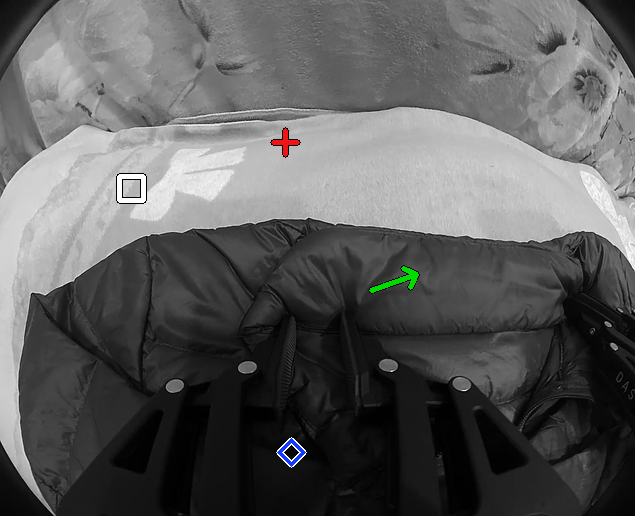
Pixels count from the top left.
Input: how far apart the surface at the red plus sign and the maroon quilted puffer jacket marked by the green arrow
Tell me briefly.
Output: Looks like 6.5 inches.
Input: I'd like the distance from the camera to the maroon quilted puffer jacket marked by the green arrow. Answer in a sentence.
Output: It's roughly 4.3 inches from the lens.
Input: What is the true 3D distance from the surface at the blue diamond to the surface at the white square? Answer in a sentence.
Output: The distance is about 9.6 inches.
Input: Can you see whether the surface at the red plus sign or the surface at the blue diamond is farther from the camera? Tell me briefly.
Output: The surface at the red plus sign.
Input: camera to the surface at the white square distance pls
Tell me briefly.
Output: About 6.9 inches.
